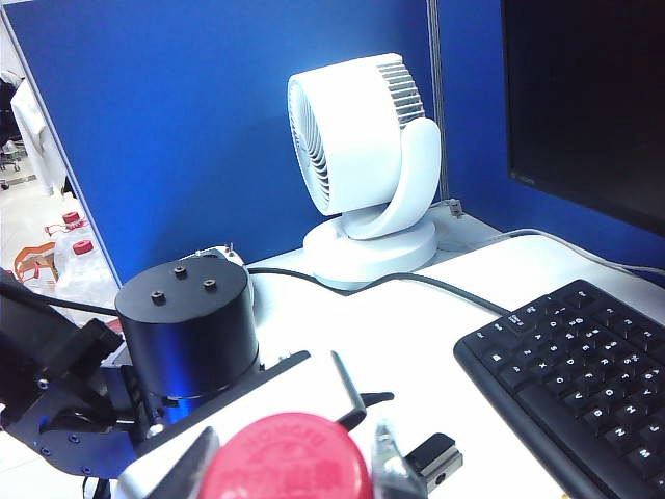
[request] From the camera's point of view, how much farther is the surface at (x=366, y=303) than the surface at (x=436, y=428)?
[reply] 177 millimetres.
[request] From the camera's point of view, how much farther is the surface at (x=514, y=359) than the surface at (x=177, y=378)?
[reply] 180 millimetres.
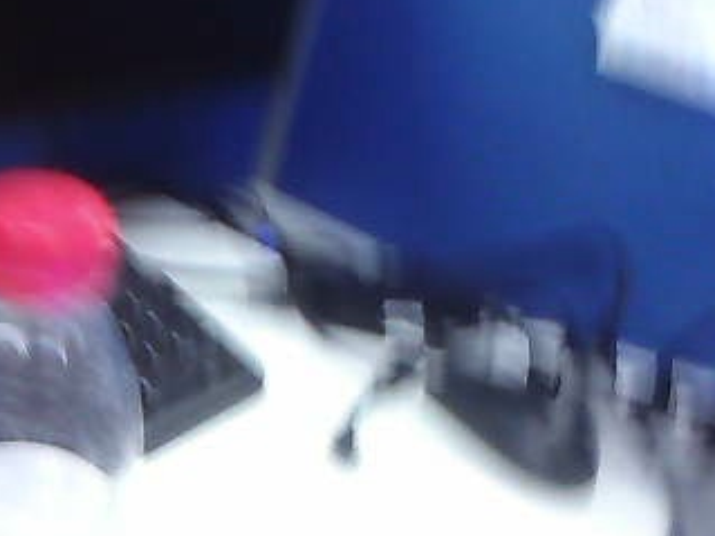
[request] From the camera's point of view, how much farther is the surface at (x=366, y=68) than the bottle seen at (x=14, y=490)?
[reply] 627 millimetres.
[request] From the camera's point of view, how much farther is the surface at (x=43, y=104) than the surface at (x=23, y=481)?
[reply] 262 millimetres.
